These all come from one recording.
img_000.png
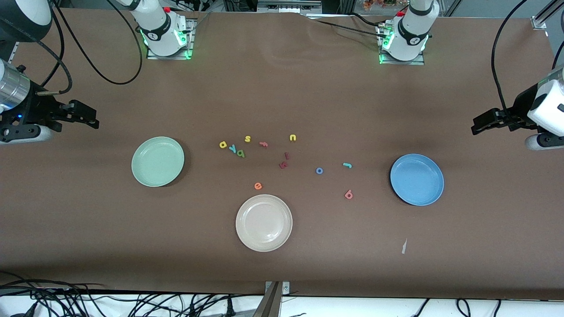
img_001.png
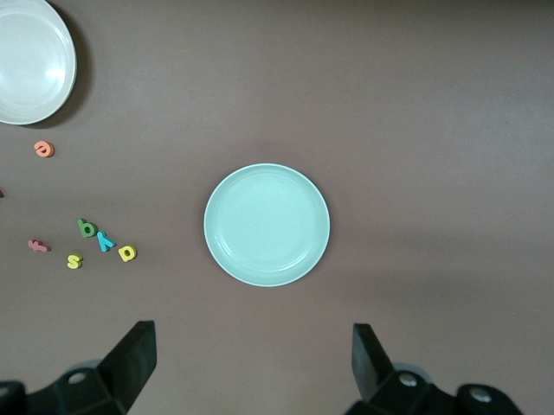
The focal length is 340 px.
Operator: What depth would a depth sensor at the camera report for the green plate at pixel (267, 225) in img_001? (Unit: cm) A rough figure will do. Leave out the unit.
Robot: 55
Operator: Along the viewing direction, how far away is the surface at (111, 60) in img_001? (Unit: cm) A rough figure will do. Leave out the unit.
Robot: 52
